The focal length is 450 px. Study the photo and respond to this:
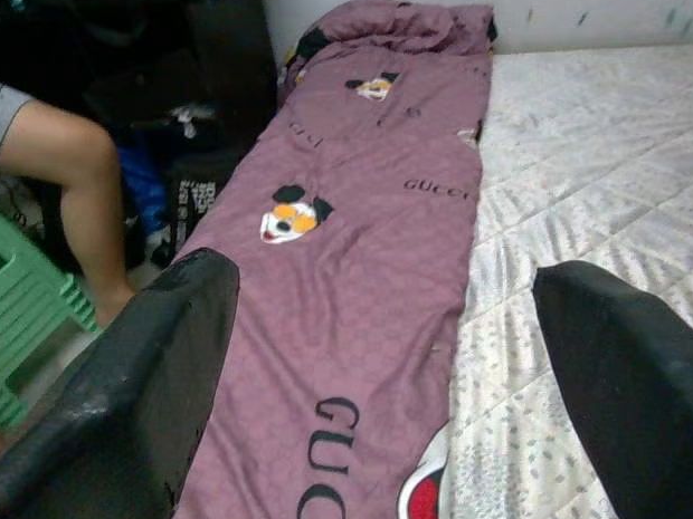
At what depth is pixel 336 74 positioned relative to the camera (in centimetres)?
105.3

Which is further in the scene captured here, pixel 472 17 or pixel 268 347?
pixel 472 17

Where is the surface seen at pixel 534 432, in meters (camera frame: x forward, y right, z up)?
(0.410, 0.171, -0.157)

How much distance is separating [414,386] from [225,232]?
386 millimetres

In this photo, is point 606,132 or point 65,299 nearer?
point 606,132

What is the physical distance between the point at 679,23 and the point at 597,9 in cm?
18.1

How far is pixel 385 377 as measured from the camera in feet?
1.46

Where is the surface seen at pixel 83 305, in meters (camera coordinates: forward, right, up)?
(1.080, -0.621, -0.108)

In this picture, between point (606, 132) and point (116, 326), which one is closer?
point (116, 326)

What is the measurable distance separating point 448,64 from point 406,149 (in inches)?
14.43

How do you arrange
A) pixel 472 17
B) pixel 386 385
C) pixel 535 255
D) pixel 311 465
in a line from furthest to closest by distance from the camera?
pixel 472 17
pixel 535 255
pixel 386 385
pixel 311 465

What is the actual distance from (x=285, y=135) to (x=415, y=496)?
677mm

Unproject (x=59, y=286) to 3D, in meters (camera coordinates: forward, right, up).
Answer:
(1.025, -0.643, -0.060)

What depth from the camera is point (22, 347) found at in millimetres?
969

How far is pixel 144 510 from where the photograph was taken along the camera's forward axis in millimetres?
65

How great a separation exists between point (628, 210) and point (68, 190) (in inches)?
38.01

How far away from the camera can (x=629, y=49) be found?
103.8cm

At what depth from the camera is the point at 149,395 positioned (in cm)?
6.1

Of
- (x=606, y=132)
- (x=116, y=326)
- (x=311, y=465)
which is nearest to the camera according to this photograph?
(x=116, y=326)

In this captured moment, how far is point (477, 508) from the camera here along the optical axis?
37.1cm

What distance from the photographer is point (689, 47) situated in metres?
1.01

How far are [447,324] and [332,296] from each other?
0.14m

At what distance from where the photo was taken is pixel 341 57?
1.11m
